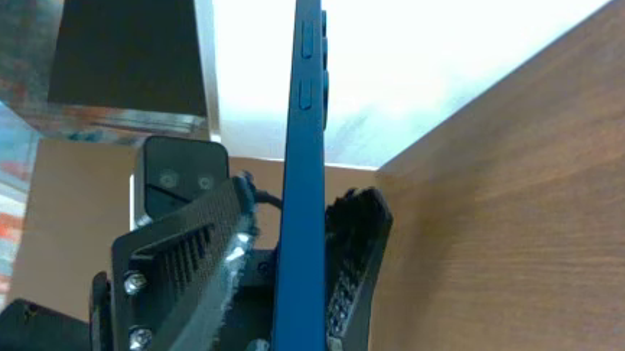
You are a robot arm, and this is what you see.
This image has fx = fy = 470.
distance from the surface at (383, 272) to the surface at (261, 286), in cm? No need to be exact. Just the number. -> 77
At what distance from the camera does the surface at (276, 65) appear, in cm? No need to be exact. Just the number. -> 63
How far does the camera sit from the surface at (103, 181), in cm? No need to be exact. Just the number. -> 99
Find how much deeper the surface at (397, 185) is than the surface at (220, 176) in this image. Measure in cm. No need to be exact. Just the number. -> 68
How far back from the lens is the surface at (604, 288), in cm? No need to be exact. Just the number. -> 40
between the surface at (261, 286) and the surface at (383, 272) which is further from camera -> surface at (383, 272)
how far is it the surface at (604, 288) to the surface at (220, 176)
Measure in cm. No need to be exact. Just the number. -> 35
